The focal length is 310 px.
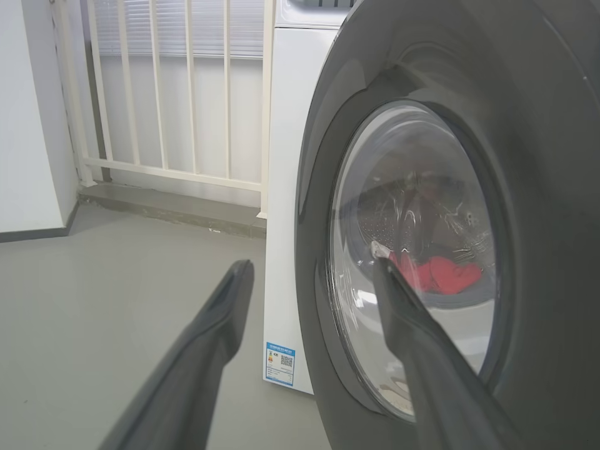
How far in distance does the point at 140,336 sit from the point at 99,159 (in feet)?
2.857

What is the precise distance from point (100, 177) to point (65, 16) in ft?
2.032

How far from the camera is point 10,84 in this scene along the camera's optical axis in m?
0.993

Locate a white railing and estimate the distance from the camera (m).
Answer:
[162, 94], 1.108 m

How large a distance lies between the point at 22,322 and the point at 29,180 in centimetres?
60.9

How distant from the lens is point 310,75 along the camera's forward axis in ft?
1.373

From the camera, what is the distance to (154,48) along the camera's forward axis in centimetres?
102.2

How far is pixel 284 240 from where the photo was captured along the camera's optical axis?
1.681 feet

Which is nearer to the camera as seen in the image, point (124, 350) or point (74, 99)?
point (124, 350)

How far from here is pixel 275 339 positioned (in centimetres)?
60.0

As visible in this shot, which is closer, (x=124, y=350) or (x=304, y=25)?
(x=304, y=25)

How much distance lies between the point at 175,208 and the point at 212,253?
0.304m

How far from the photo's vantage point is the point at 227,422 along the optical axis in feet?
1.911

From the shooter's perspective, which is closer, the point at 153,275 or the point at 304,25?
the point at 304,25

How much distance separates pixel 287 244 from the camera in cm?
51.2

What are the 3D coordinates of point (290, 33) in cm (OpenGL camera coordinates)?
(-1.3, 26.2, -40.9)

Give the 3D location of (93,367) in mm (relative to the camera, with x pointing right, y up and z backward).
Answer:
(-452, -314, -678)

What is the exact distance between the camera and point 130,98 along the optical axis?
1133 mm
